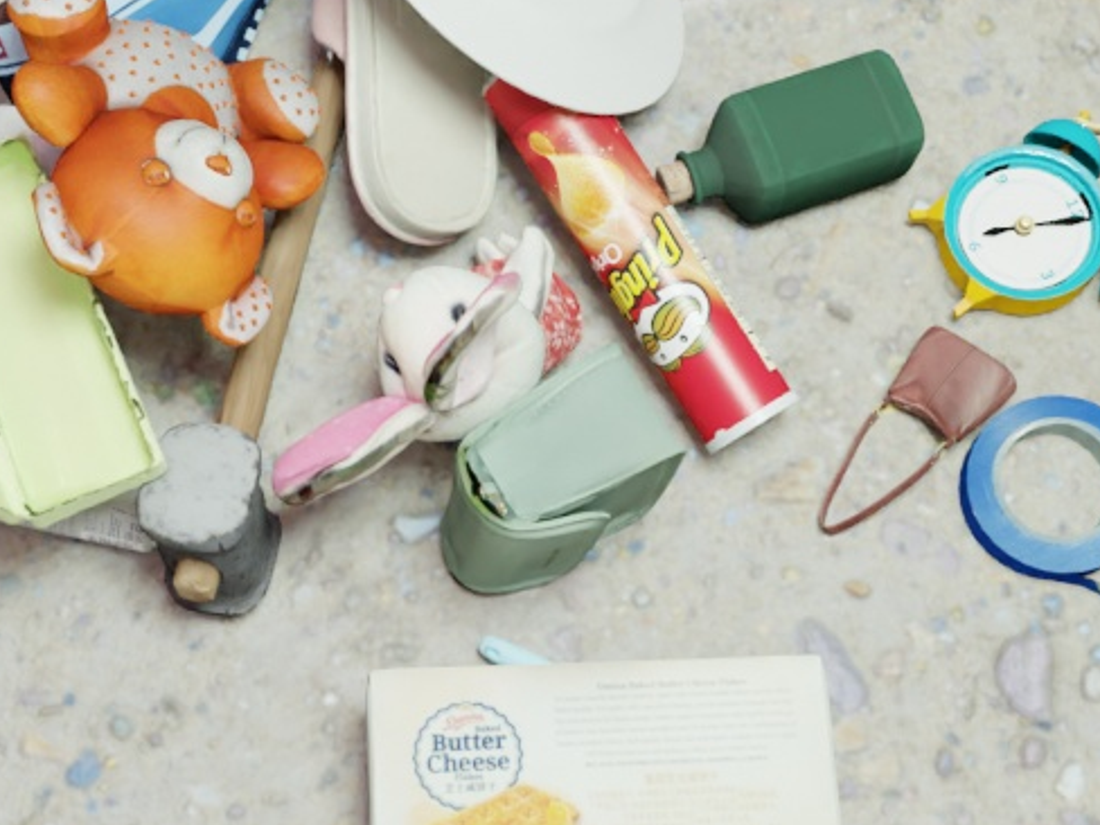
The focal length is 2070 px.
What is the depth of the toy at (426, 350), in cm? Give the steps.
Edge pixels: (270, 485), (573, 289)
True size across the view: about 16.9 cm
Size in the image = sqrt((573 - 270)^2 + (485 - 289)^2) = 361 px
Distance from the camera = focal length * true size / size in the image = 2070 * 16.9 / 361 = 96.9 cm
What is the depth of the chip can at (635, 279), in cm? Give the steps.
Edge pixels: (504, 81), (733, 442)
True size across the view: about 21.2 cm
Size in the image = sqrt((733 - 504)^2 + (442 - 81)^2) = 428 px
Distance from the camera = focal length * true size / size in the image = 2070 * 21.2 / 428 = 102.5 cm
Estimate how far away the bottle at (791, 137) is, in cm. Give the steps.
Edge pixels: (661, 185), (915, 103)
True size across the view: about 13.6 cm
Size in the image = sqrt((915 - 661)^2 + (185 - 103)^2) = 267 px
Distance from the camera = focal length * true size / size in the image = 2070 * 13.6 / 267 = 105.4 cm
